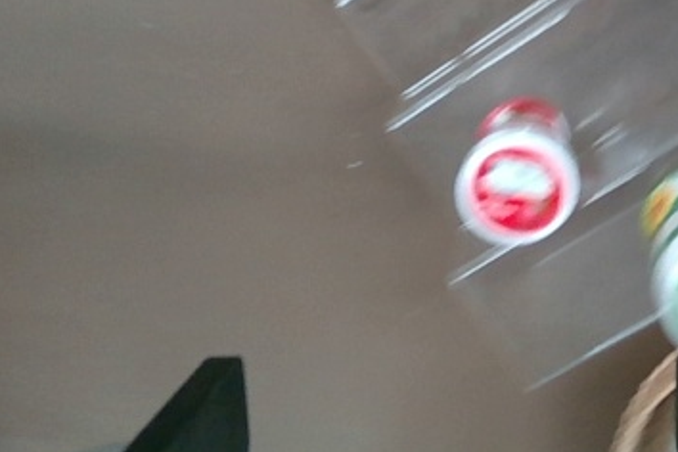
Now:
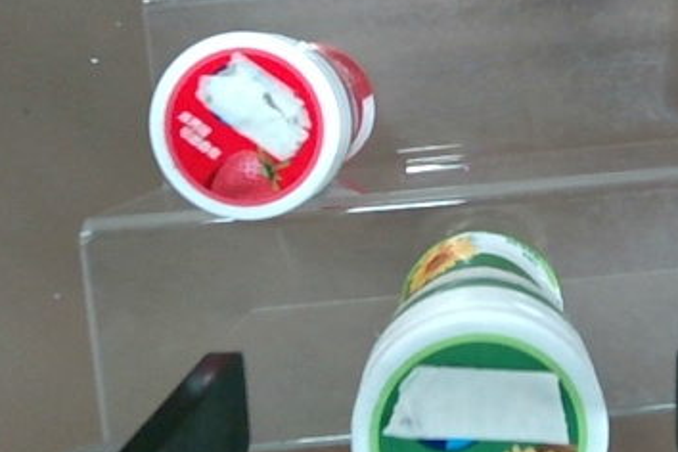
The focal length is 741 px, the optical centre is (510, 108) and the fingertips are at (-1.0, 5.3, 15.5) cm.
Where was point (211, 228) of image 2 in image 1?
[522, 247]
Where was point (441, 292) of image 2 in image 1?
[677, 235]
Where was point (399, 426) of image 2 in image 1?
out of view
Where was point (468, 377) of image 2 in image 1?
out of view
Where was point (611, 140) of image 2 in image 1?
out of view
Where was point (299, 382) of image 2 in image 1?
[610, 304]
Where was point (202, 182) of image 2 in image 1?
[511, 229]
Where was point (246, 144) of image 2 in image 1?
[524, 200]
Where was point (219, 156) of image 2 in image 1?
[513, 213]
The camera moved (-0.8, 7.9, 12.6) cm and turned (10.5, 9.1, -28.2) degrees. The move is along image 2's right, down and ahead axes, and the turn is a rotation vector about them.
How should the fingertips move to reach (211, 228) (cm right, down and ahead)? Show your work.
Match in image 1: (522, 247)
Lens distortion: small
Without the rotation = (522, 247) rotated by (-10.5, -9.1, 28.2) degrees = (299, 351)
Shift in y = 351 - 228 = 123 px
Pixels from centre = 351 - 108 = 243 px
Depth = (focal length * move down - pixels from centre * move ahead) / shift = (741 * 7.9 - 243 * 12.6) / 123 = (5853.9 - 3061.8) / 123 = 2792.1 / 123 = 22.7 cm
Right of the camera = (x - centre x) * depth / focal length = (211 - 510) * 22.7 / 741 = -9.2 cm
Down from the camera = (y - centre y) * depth / focal length = (228 - 108) * 22.7 / 741 = 3.7 cm
From the fingertips = (right, down, depth) - fingertips = (-9.2, 3.7, 22.7) - (-1.0, 5.3, 15.5) = (-8.2, -1.6, 7.2) cm
Between the fingers? no
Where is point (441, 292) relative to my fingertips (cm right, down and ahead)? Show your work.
Match in image 1: (677, 235)
Lens distortion: small
Without the rotation = (677, 235) rotated by (-10.5, -9.1, 28.2) degrees = (451, 412)
Shift in y = 412 - 292 = 120 px
Pixels from centre = 412 - 108 = 304 px
Depth = (focal length * move down - pixels from centre * move ahead) / shift = (741 * 7.9 - 304 * 12.6) / 120 = (5853.9 - 3830.4) / 120 = 2023.5 / 120 = 16.9 cm
Right of the camera = (x - centre x) * depth / focal length = (441 - 510) * 16.9 / 741 = -1.6 cm
Down from the camera = (y - centre y) * depth / focal length = (292 - 108) * 16.9 / 741 = 4.2 cm
From the fingertips = (right, down, depth) - fingertips = (-1.6, 4.2, 16.9) - (-1.0, 5.3, 15.5) = (-0.6, -1.1, 1.4) cm
Between the fingers? maybe
